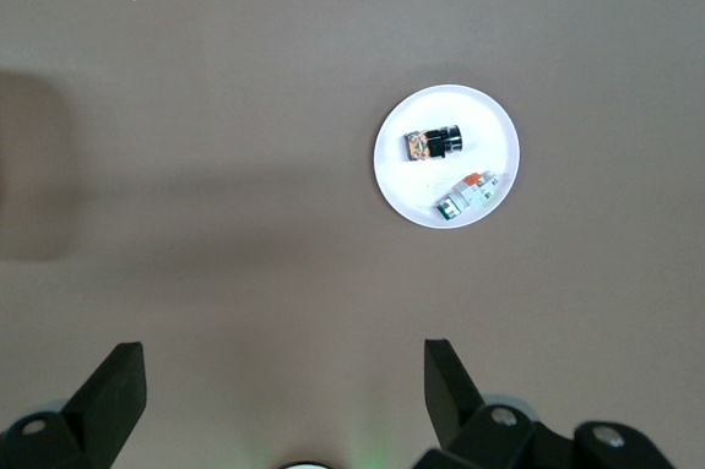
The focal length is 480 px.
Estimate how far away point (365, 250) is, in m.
0.643
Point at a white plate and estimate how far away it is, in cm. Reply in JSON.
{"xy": [412, 186], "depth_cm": 62.4}
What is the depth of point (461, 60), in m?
0.600
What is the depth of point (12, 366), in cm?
68.2
